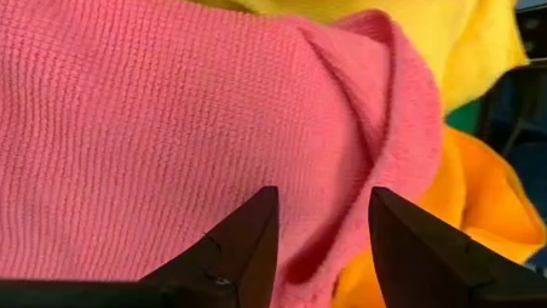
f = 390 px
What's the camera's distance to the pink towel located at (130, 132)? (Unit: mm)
109 mm
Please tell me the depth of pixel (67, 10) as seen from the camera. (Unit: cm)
10 cm
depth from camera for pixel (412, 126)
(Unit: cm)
14 cm
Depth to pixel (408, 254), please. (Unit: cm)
8 cm
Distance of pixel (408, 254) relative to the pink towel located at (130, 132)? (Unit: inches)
3 in
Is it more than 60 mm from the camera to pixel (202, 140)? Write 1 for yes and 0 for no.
1
